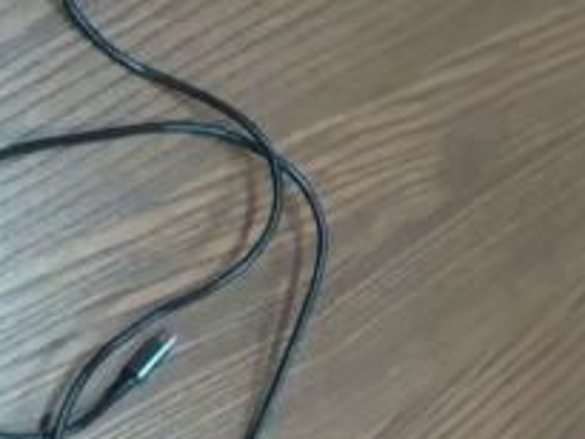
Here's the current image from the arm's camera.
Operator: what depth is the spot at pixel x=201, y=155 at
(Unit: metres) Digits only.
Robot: 0.468
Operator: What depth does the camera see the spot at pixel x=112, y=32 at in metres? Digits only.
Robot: 0.449
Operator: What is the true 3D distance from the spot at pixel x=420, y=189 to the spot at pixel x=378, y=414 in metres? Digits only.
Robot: 0.128
